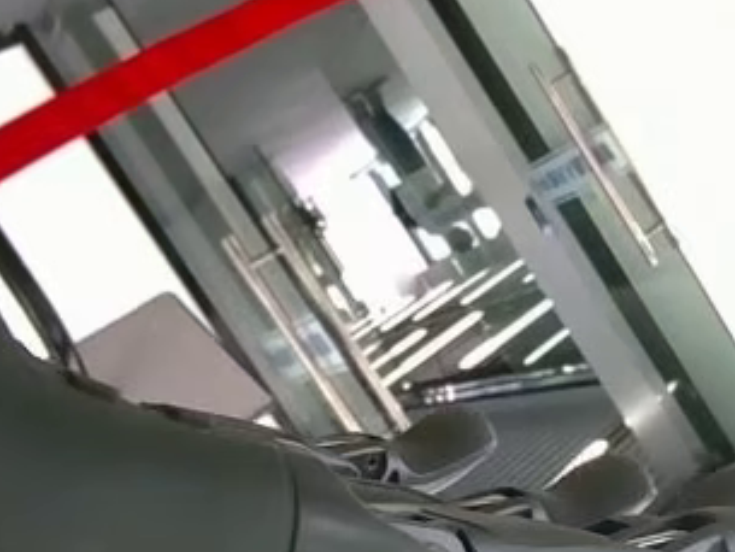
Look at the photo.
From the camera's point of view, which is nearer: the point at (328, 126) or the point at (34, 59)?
The point at (34, 59)
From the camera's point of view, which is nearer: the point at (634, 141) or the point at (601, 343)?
The point at (634, 141)
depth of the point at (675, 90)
3.50 metres
